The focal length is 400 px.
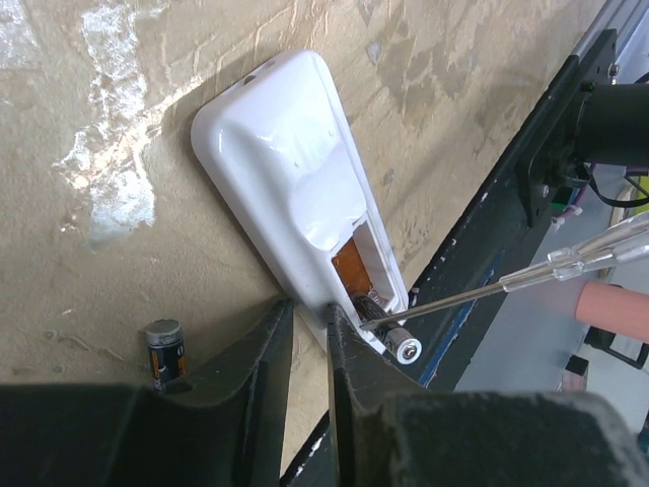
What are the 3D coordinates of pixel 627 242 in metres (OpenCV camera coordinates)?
(0.082, -0.001, 0.109)

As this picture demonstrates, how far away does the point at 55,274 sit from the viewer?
3.72 inches

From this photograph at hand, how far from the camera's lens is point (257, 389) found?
0.075 meters

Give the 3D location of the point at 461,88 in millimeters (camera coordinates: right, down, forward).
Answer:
(70, -85, 211)

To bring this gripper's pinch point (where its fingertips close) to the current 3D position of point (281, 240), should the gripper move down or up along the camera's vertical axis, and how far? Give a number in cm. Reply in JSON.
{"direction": "up", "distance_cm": 2.6}

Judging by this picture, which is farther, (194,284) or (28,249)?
(194,284)

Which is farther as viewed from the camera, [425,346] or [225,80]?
[425,346]

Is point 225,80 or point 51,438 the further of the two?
point 225,80

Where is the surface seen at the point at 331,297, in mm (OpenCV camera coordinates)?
(0, 19, 145)

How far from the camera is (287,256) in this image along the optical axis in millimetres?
125

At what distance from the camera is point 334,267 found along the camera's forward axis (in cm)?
14.0

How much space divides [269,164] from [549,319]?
1.518ft

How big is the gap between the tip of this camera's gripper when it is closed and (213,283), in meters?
0.038

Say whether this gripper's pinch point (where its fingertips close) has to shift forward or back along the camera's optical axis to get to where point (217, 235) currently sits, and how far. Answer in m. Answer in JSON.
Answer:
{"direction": "back", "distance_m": 0.024}

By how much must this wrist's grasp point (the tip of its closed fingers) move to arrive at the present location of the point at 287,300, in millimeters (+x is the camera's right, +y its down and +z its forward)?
(-8, -4, -1)

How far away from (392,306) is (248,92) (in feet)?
0.354

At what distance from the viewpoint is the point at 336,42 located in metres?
0.140

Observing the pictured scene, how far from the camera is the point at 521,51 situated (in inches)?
9.96

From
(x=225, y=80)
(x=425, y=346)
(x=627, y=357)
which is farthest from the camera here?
(x=627, y=357)

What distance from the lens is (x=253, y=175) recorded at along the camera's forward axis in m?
0.105

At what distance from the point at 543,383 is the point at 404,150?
1.639ft

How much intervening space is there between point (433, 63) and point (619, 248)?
120mm

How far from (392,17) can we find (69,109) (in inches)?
4.92

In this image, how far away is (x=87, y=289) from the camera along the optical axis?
10.1 cm

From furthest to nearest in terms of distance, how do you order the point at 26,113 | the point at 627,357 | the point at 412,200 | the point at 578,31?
1. the point at 627,357
2. the point at 578,31
3. the point at 412,200
4. the point at 26,113

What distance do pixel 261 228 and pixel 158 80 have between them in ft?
0.154

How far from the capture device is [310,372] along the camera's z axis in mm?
177
